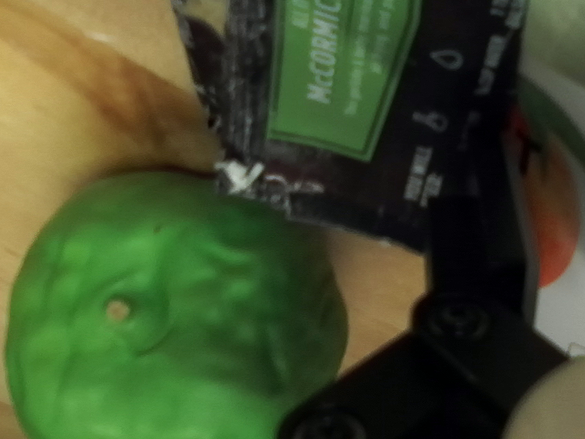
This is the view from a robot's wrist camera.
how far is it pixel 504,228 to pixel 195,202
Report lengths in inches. approximately 3.3 inches
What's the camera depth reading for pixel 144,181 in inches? approximately 7.4 inches
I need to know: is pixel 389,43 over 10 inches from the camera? no
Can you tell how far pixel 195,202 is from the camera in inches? approximately 7.1 inches
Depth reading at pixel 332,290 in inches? approximately 7.4 inches
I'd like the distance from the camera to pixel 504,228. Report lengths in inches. approximately 4.4 inches
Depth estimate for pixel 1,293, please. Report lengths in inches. approximately 9.9 inches
